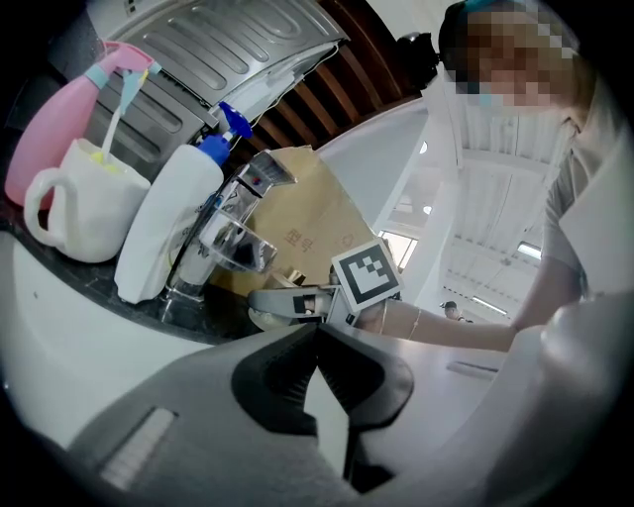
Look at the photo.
Prompt: How far is the point at (209, 191) from where the picture was taken (centimetres)?
Response: Around 11.5 cm.

Prompt: I'd like to know which is nearer the camera: the point at (454, 241) or the point at (187, 184).
Response: Looks like the point at (187, 184).

Prompt: From this vantage point, how far off is the point at (421, 249) (centimetres)?
Response: 134.7 cm.

Prompt: If I'm looking through this camera, how far away is the point at (414, 133) (centimetres)?
Response: Roughly 92.0 cm.

Prompt: Depth reading at the point at (225, 354) (centimetres)?
Response: Looks like 6.1 cm.

Prompt: What's the distance to the point at (429, 337) from the camera position (centimetres)?
Response: The depth is 13.3 cm.

Prompt: How far from the point at (454, 241) is the point at (429, 337) (centimetres)?
Response: Looks like 363.5 cm.

